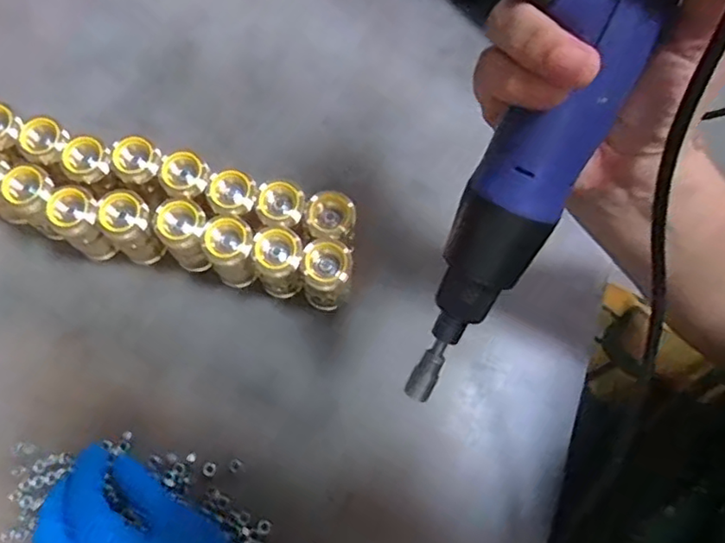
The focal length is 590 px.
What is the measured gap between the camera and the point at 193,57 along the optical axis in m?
0.462

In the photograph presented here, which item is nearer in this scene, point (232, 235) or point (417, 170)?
point (232, 235)

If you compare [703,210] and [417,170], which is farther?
[417,170]

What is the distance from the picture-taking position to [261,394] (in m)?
0.395

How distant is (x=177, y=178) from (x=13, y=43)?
0.216 metres

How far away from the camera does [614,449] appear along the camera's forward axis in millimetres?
383

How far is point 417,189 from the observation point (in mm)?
434

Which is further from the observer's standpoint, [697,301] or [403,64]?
[403,64]

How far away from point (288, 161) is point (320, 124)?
3.8 cm

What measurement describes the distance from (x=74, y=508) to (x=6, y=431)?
10.9 centimetres

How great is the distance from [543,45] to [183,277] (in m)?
0.294

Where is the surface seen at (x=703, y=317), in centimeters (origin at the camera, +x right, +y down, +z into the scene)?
(17.8, 2.4, 32.2)

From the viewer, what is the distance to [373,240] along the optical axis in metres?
0.427

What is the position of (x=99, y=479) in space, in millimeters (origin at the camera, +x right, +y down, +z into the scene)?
(-148, 117, 324)

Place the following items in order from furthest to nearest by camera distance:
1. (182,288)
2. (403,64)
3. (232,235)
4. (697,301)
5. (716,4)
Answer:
1. (403,64)
2. (182,288)
3. (232,235)
4. (697,301)
5. (716,4)

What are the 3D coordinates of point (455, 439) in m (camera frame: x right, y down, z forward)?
(0.061, 0.112, 0.395)

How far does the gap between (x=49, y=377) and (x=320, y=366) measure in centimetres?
18.5

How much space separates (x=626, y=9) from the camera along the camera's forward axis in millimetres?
199

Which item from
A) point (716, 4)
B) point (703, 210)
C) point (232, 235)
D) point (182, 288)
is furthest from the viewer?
point (182, 288)

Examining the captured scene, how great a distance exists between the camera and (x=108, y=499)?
31.2cm

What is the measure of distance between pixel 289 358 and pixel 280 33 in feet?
0.834

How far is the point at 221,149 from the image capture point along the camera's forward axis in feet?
1.453

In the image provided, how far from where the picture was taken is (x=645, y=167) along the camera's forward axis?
24.5 centimetres
